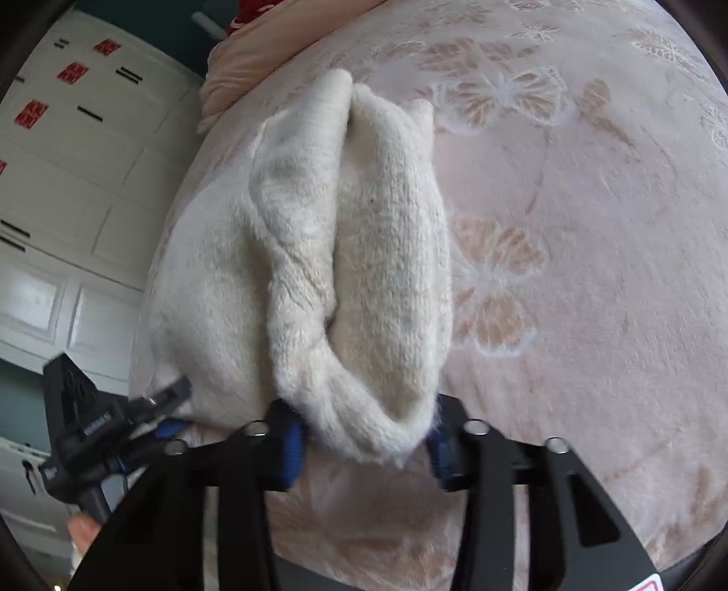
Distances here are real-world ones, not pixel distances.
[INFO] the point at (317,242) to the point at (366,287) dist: 26mm
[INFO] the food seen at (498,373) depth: no food in view
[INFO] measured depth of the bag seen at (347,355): bag not visible
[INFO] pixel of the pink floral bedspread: (592,227)
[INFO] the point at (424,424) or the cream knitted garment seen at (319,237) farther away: the cream knitted garment seen at (319,237)
